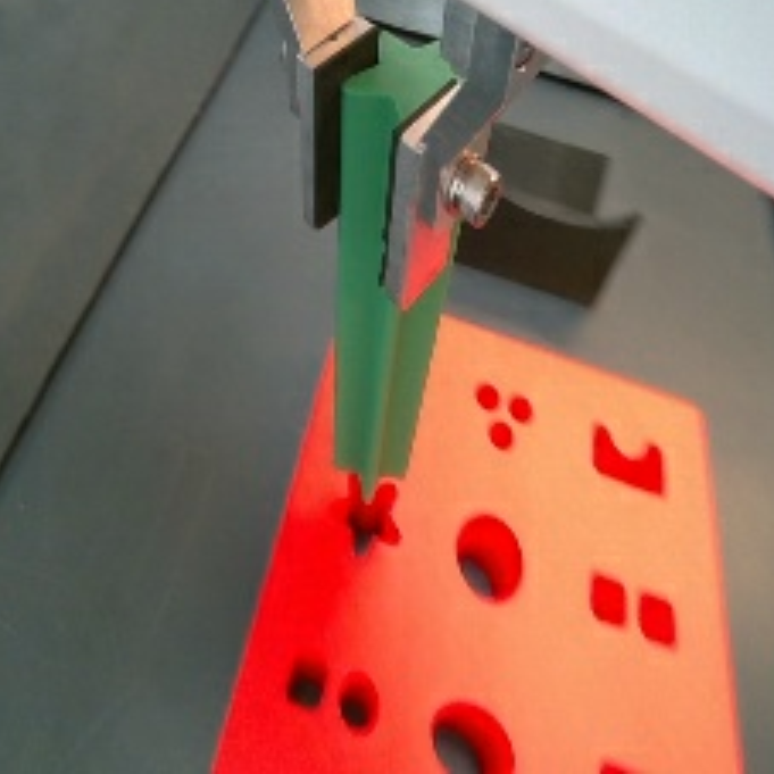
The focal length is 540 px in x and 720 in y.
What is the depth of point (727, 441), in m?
0.38
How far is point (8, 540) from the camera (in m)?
0.31
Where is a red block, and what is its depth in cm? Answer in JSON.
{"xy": [530, 608], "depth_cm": 26.8}
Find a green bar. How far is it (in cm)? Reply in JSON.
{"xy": [383, 352], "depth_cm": 17.6}
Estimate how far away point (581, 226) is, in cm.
38.3
